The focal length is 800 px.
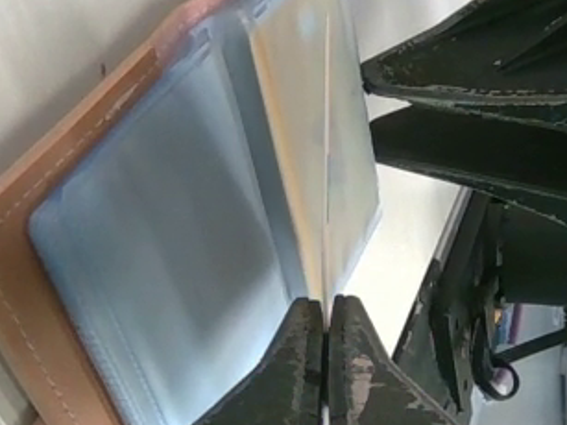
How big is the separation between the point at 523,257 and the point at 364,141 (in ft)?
0.700

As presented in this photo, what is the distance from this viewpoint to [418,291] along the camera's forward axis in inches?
13.69

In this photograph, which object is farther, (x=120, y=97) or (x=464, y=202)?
(x=464, y=202)

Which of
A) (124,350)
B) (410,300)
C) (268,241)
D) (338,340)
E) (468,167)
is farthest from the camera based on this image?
(410,300)

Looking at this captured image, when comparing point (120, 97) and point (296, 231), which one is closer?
point (120, 97)

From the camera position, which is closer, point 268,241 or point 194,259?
point 194,259

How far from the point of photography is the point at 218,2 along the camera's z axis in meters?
0.180

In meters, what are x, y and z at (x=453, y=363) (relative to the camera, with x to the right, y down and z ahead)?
(0.082, 0.072, 0.376)

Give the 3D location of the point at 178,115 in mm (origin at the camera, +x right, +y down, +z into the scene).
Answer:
(-21, -19, 161)

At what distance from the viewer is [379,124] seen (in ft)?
0.859

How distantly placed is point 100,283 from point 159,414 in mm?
33

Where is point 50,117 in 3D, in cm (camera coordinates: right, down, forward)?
(-4.0, -1.6, 14.2)

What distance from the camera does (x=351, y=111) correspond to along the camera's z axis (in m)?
0.228

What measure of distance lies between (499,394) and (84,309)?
1.226ft

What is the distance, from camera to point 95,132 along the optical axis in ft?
0.474

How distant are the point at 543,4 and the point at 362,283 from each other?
11.2 centimetres

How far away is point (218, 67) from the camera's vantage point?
17.3 cm

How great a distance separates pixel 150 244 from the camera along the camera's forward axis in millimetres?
155

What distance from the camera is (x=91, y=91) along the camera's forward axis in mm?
151

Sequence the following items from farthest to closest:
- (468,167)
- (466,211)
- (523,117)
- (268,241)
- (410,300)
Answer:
1. (466,211)
2. (410,300)
3. (468,167)
4. (523,117)
5. (268,241)

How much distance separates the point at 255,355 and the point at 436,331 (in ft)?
0.617

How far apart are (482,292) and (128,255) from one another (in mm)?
293

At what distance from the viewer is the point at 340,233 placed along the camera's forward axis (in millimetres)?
228
